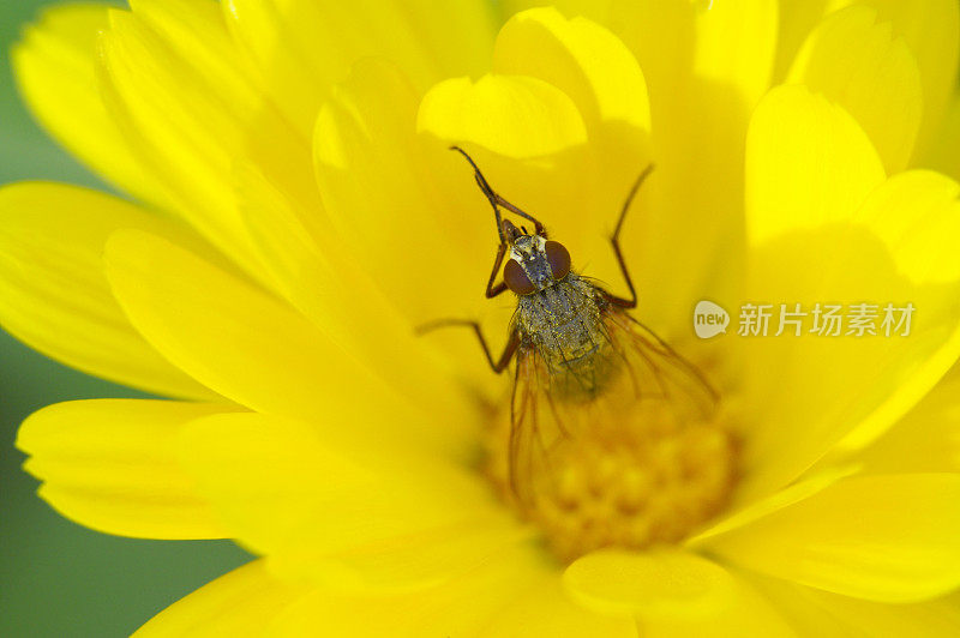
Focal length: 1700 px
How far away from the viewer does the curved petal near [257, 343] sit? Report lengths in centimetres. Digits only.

5.7

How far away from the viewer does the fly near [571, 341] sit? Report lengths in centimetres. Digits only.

6.6

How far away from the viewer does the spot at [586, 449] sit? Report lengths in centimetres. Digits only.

6.5

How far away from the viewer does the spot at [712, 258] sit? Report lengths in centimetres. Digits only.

6.7

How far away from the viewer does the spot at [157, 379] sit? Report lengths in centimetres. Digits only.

6.1

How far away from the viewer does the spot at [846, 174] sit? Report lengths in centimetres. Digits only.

5.5

